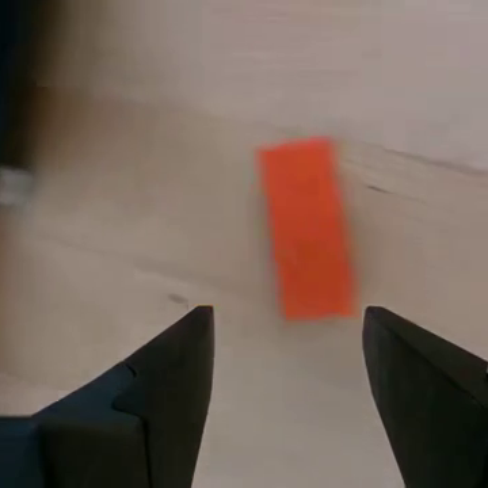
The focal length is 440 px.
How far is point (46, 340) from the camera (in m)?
0.144
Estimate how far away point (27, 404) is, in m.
0.147
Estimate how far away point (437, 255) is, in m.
0.125
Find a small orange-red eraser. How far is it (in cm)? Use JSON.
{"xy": [300, 176], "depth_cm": 12.7}
